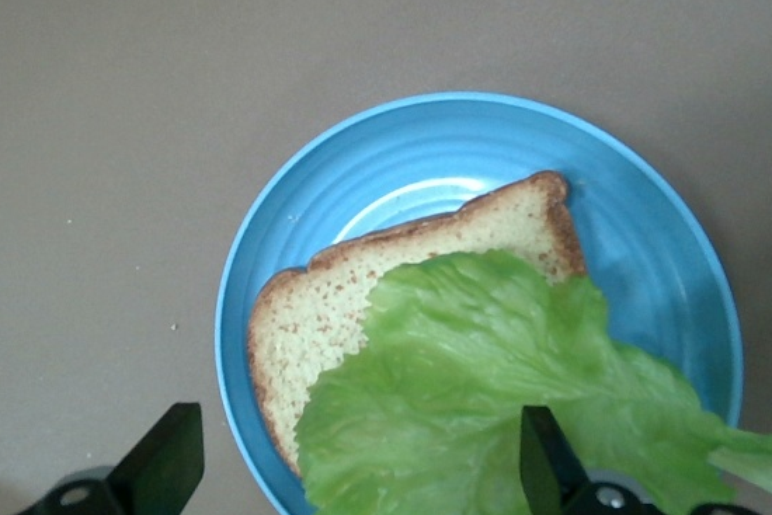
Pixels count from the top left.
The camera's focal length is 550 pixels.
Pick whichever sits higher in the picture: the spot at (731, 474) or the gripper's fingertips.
In the picture, the gripper's fingertips appear higher than the spot at (731, 474).
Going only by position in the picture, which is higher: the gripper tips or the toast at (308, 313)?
The toast at (308, 313) is higher in the picture.
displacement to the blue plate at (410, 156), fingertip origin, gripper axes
Go 14 mm right, 79 mm up and 69 mm forward.
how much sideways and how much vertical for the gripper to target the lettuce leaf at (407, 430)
Move 12 mm right and 2 mm down.
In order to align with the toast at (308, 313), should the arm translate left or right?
Looks like left.
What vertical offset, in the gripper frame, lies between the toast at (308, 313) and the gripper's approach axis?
Moving 15 mm up aligns it.
